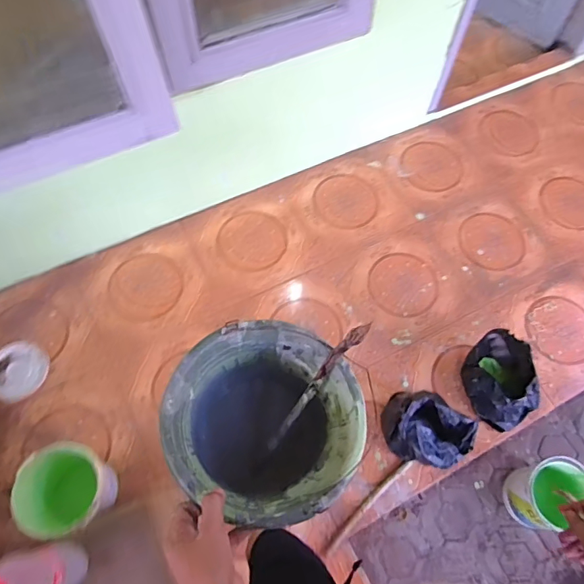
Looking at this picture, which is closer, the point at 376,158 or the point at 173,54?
the point at 173,54

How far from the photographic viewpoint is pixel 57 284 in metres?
1.607

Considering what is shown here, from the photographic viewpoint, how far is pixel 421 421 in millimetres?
1295

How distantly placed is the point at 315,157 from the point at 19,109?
98.3 cm

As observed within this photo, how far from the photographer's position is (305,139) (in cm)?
176.1

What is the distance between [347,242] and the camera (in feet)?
5.497

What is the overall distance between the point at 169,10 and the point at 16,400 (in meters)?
1.148

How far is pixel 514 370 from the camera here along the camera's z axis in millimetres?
1355

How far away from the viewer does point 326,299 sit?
62.42 inches

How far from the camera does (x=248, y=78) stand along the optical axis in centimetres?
159.2

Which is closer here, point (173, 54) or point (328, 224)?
point (173, 54)

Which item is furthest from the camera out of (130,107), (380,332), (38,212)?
(38,212)

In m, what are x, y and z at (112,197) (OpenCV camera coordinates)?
(-0.641, -0.339, 1.698)

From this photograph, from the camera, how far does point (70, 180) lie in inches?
64.92

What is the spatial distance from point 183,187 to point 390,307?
2.815ft

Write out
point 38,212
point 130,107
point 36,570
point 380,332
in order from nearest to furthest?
point 36,570 < point 130,107 < point 380,332 < point 38,212

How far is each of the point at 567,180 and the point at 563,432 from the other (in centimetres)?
97.3

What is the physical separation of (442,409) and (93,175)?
1385 millimetres

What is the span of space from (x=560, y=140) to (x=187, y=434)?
2051 millimetres

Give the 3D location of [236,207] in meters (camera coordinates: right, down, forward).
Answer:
(-0.204, -0.316, 1.754)

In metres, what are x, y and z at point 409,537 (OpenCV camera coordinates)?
(0.340, 0.707, 1.289)

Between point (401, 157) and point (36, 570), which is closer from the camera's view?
point (36, 570)

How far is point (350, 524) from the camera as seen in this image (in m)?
1.277
